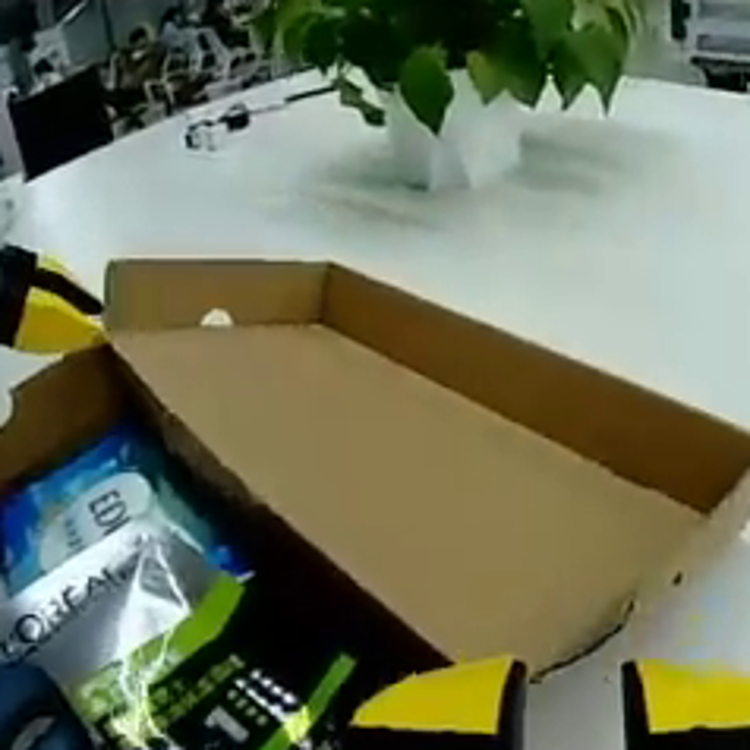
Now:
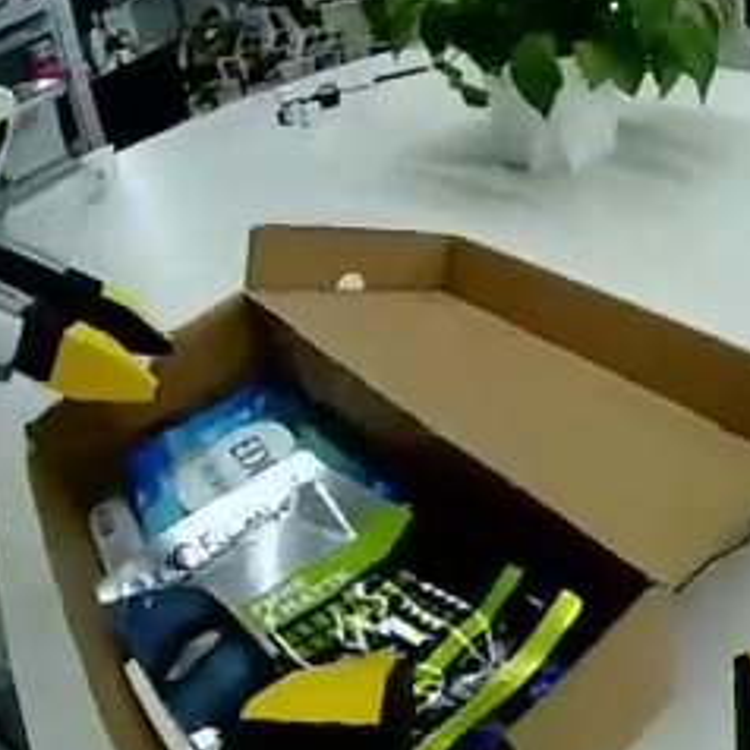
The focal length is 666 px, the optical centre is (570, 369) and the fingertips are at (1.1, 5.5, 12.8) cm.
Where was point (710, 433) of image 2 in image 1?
[600, 480]
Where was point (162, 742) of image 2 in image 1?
out of view
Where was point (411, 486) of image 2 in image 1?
[254, 554]
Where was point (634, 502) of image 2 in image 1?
[505, 570]
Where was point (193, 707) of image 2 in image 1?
out of view
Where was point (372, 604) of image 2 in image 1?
[199, 693]
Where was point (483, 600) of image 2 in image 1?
[312, 693]
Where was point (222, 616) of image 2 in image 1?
[55, 698]
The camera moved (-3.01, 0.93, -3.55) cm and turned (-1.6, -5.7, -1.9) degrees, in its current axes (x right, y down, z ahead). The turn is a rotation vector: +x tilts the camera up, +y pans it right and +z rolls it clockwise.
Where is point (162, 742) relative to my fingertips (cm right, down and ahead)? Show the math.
In image 1: out of view, so can't triangulate
Depth by eye ~ 16.8 cm
Right of the camera ~ -13.9 cm
Down from the camera ~ 12.7 cm
Offset = (right, down, depth) - fingertips = (-13.9, 12.7, 16.8) - (1.1, 5.5, 12.8) = (-15.0, 7.2, 4.0) cm
If I closed now, would that point be between the fingertips? no
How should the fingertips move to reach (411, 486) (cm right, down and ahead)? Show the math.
In image 1: (254, 554)
Lens distortion: too large to triangulate
Depth by eye ~ 27.0 cm
Right of the camera ~ -6.7 cm
Down from the camera ~ 4.9 cm
Offset = (right, down, depth) - fingertips = (-6.7, 4.9, 27.0) - (1.1, 5.5, 12.8) = (-7.8, -0.6, 14.2) cm
If I closed now, would that point be between the fingertips? no
